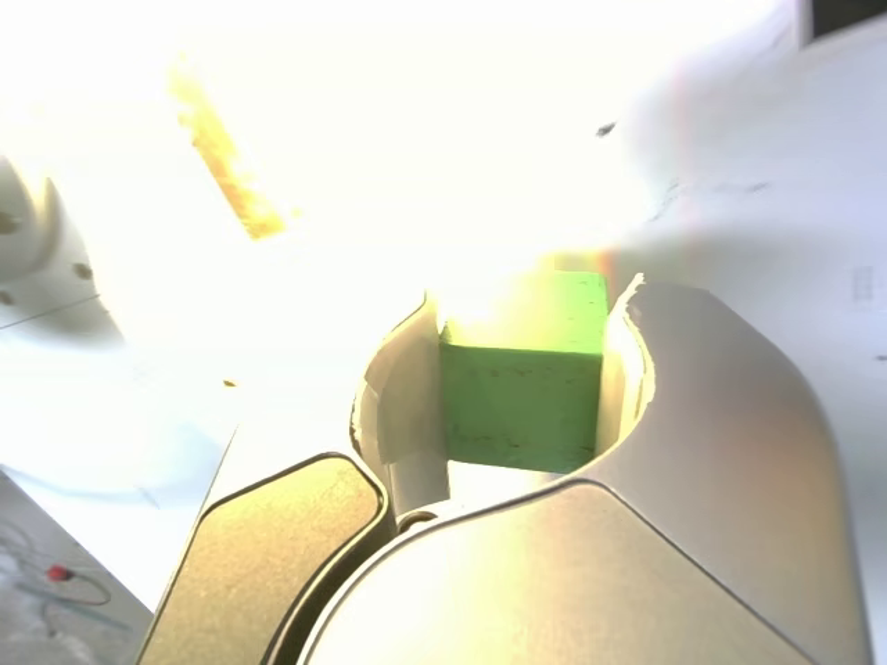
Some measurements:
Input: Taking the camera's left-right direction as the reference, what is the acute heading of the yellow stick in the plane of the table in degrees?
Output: 64
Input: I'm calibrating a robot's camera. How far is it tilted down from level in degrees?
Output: 54
